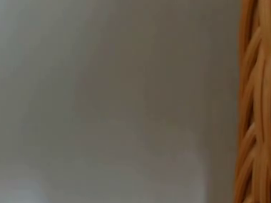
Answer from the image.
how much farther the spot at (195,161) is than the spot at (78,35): 25mm
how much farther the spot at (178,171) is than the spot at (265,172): 33mm
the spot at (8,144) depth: 129mm
